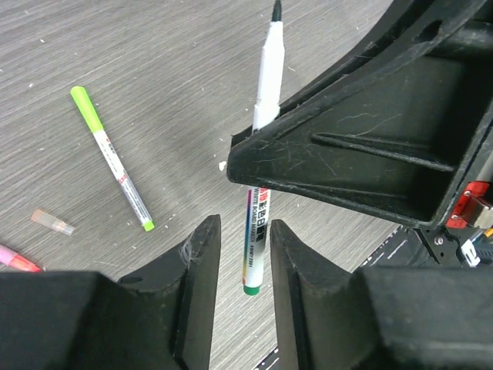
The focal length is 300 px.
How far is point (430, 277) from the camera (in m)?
0.035
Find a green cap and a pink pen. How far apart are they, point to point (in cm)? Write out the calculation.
Green cap: pixel (79, 94), depth: about 26.1 cm
Pink pen: pixel (11, 258), depth: about 24.0 cm
Gap in the image plane: about 14.5 cm
Depth gap = 26.1 - 24.0 = 2.1 cm
Distance = sqrt(gap in the image plane^2 + depth gap^2) = sqrt(14.5^2 + 2.1^2) = 14.7 cm
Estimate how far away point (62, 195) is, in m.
0.263
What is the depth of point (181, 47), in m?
0.308
